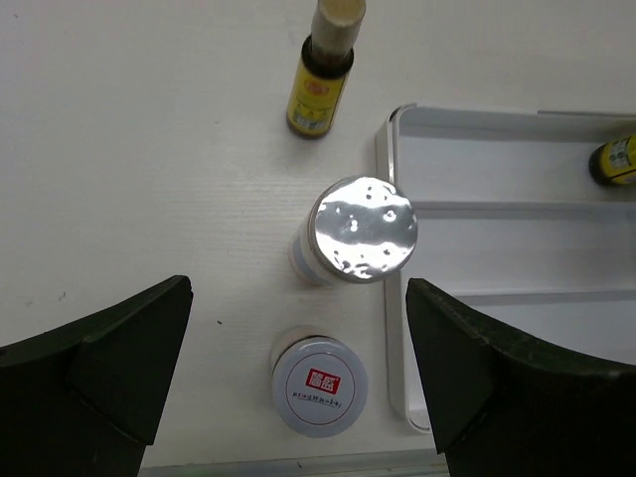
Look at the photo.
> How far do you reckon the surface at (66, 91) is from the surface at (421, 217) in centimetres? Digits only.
33.6
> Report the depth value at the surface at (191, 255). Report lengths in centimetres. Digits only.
33.6
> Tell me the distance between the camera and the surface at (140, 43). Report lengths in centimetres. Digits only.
35.3
